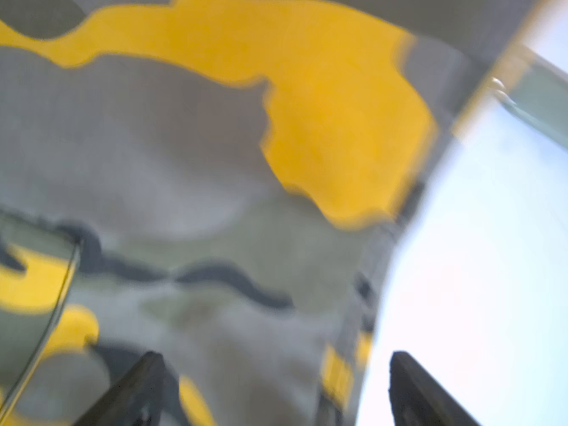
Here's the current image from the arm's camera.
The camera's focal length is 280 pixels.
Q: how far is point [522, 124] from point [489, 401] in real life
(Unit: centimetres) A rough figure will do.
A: 18 cm
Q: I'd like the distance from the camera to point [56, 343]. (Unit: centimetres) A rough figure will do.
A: 14 cm
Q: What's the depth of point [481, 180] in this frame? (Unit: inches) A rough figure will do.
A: 7 in
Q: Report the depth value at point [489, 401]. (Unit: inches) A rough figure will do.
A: 8 in
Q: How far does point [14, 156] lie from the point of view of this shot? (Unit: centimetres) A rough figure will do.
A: 10 cm
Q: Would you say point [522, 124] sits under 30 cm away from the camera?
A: Yes
